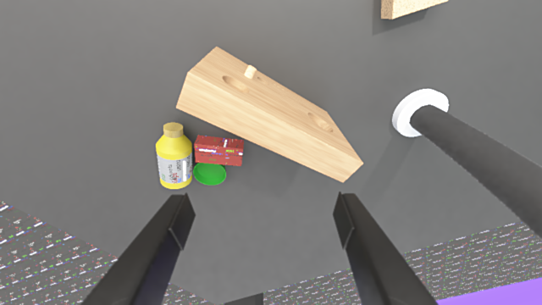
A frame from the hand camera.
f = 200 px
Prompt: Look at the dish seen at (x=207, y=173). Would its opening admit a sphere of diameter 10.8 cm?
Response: nope

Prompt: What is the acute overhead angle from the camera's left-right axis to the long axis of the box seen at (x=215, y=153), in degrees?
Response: 10°

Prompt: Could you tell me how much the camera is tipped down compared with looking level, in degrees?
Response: 54°

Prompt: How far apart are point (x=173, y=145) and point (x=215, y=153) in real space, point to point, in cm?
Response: 7.3 cm

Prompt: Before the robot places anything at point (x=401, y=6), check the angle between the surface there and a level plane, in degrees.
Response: 0°

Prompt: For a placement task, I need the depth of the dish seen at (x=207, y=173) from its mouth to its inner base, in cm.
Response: 1.5 cm

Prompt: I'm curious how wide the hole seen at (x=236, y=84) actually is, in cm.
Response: 3.2 cm

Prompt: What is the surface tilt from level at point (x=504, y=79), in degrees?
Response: 0°

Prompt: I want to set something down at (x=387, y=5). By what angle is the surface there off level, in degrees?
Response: 90°

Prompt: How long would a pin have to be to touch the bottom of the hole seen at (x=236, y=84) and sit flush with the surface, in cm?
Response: 0.8 cm

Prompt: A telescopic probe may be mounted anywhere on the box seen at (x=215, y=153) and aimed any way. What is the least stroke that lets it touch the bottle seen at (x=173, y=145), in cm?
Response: 0.6 cm

